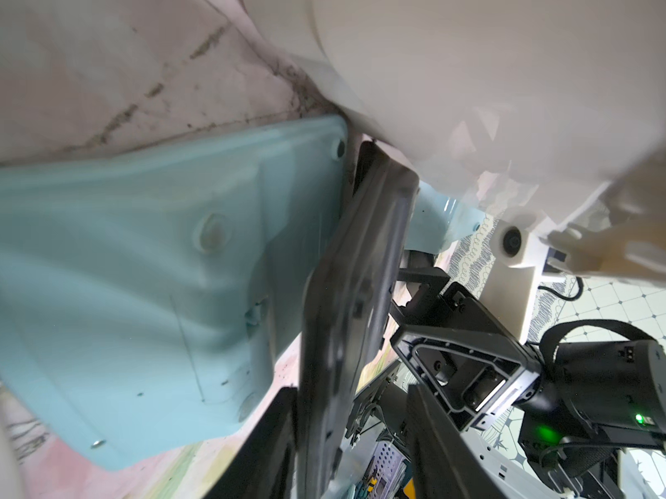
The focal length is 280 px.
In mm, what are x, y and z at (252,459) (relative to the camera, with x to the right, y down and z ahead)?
(-18, 46, 68)

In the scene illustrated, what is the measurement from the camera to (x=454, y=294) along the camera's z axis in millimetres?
261

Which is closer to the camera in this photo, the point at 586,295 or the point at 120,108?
the point at 120,108

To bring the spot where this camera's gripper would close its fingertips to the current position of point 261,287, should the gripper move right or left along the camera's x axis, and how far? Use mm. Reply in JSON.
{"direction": "left", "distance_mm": 35}

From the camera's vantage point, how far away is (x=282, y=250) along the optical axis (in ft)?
0.397

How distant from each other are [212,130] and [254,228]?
0.040m

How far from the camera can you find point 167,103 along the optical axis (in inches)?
3.62

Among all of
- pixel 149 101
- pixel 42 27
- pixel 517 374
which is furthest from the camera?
pixel 517 374

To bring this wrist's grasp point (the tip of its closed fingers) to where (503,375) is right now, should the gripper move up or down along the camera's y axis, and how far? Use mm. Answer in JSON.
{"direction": "down", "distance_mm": 26}

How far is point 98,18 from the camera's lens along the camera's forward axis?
7.3 cm

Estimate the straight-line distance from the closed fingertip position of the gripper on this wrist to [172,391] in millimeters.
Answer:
65

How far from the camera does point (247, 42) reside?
10.3 cm

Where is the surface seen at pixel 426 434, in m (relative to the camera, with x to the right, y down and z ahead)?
(0.027, 0.051, 0.081)

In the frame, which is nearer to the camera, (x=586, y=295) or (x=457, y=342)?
(x=457, y=342)

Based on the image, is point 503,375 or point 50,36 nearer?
point 50,36

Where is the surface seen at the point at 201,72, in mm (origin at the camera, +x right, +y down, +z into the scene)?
(-43, -55, 95)

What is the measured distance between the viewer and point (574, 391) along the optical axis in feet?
0.684

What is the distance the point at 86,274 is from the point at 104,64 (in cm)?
5.2

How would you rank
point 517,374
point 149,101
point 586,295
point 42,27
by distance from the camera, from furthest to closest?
1. point 586,295
2. point 517,374
3. point 149,101
4. point 42,27

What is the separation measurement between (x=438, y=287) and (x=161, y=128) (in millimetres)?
229

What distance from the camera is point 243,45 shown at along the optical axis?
102 millimetres

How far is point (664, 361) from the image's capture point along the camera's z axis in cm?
19.0

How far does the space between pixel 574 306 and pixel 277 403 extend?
77.6 centimetres

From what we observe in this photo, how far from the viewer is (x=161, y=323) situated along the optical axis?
0.294 feet

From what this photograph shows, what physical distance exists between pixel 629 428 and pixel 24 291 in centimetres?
34.4

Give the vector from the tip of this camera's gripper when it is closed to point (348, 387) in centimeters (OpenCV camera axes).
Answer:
(-0.1, 0.2, 1.5)

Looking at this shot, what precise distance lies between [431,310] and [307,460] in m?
0.193
